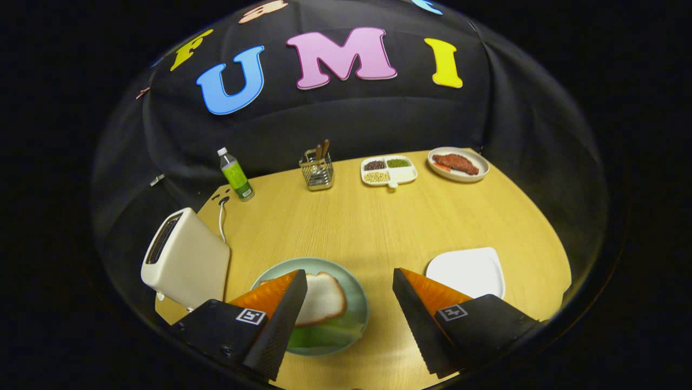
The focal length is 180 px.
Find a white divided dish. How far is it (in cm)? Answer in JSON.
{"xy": [400, 175], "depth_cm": 46.1}
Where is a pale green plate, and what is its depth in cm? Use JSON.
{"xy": [313, 264], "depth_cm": 27.8}
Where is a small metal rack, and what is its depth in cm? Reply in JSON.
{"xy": [318, 169], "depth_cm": 45.9}
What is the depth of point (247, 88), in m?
0.437
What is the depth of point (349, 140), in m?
0.630
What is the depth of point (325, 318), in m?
0.193
